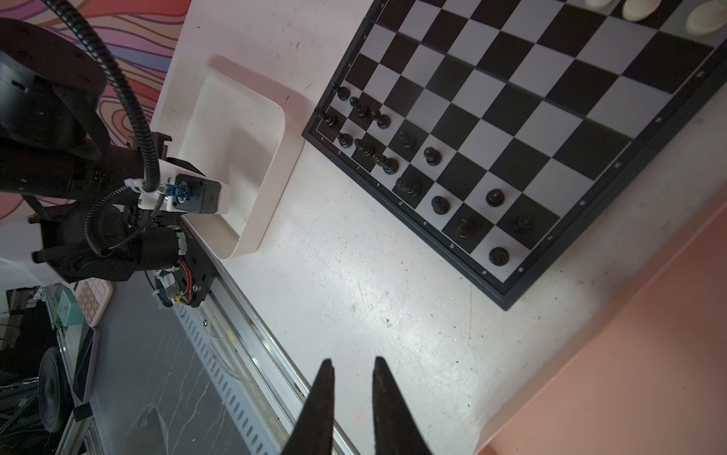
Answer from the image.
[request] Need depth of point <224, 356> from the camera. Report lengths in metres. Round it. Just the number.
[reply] 0.36
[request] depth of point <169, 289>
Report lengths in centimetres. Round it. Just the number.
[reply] 40
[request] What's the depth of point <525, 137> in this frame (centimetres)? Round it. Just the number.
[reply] 18
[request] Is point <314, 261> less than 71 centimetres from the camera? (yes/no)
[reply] Yes.
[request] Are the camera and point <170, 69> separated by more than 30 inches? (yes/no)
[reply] No.
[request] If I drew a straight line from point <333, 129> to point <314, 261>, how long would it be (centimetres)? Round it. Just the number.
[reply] 14
